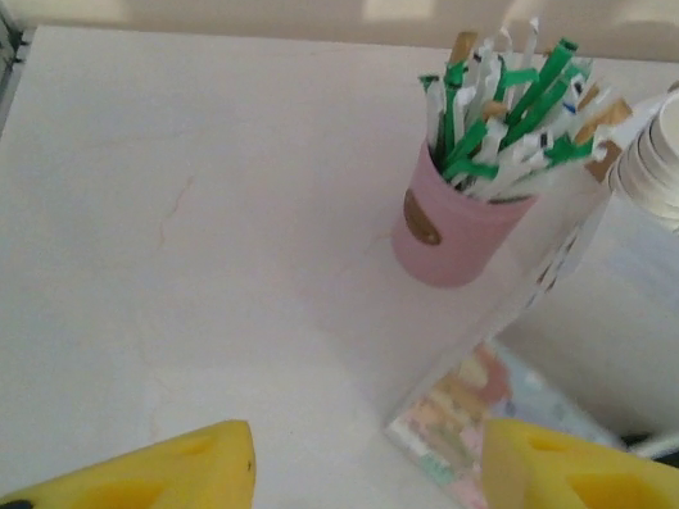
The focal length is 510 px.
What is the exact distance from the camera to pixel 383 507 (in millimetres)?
417

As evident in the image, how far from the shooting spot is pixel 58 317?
467 millimetres

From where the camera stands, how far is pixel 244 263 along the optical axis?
1.663 feet

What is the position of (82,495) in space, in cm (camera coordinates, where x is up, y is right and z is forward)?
(-3.2, -3.4, 6.7)

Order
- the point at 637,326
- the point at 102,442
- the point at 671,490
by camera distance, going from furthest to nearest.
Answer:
the point at 102,442 > the point at 637,326 > the point at 671,490

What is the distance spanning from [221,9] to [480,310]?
48.2 cm

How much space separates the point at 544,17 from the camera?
658 millimetres

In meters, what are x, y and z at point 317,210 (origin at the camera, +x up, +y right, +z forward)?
(0.046, -0.023, 0.541)

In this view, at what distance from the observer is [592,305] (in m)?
0.308

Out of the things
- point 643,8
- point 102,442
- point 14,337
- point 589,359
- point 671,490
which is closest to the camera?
point 671,490

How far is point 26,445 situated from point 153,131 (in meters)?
0.334

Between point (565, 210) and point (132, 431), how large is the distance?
498 mm

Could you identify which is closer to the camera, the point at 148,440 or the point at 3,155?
the point at 148,440

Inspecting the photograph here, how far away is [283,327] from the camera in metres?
0.480

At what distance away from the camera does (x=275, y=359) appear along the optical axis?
466 mm

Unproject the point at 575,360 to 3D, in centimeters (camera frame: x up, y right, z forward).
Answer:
(-7.6, 16.9, 35.2)

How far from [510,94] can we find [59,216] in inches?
17.26

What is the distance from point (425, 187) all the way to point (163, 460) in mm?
357

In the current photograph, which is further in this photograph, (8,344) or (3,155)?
(3,155)

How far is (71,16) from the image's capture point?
2.084 feet

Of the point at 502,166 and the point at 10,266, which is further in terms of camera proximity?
the point at 10,266

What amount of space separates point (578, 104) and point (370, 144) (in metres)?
0.277

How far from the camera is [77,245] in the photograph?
0.501 meters
